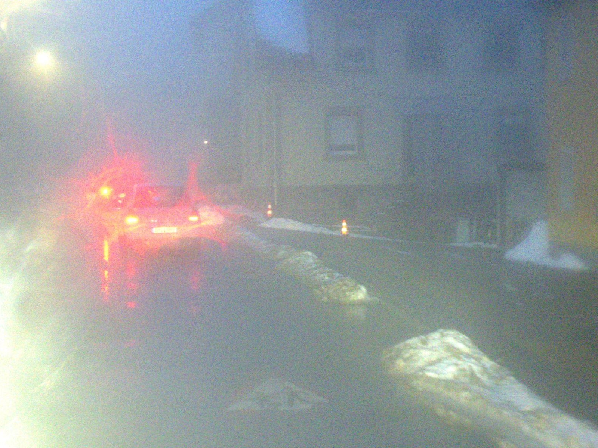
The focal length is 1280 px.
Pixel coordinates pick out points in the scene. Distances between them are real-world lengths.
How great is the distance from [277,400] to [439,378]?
4.58 ft

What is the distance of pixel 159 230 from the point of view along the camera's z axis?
25.6 meters

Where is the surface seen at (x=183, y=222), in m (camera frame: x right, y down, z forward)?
(-2.32, -0.03, 25.72)

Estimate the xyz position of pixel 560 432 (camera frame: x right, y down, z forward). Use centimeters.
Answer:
(172, 137, 842)

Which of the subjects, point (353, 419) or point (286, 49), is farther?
point (286, 49)

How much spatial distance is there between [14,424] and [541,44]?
34040 millimetres

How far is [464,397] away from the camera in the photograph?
31.6 ft

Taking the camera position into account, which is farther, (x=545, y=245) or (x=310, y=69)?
(x=310, y=69)

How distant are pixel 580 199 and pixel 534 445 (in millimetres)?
20937

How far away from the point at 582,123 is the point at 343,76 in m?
13.2

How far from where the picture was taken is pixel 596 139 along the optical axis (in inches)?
1038

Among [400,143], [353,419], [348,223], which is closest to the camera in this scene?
[353,419]

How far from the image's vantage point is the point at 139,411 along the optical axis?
9193mm

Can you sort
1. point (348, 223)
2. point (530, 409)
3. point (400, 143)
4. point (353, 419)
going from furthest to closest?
1. point (400, 143)
2. point (348, 223)
3. point (530, 409)
4. point (353, 419)

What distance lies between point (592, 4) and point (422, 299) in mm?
12313

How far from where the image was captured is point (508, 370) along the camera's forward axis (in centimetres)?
1107

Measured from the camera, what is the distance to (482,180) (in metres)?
40.4

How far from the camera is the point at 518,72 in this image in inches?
1585

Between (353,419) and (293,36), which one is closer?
(353,419)

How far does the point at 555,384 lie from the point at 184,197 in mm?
15853

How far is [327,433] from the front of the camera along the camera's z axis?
8.42 m

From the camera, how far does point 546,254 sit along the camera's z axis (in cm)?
2978

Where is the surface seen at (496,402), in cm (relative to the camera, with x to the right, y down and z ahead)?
(147, 132, 950)
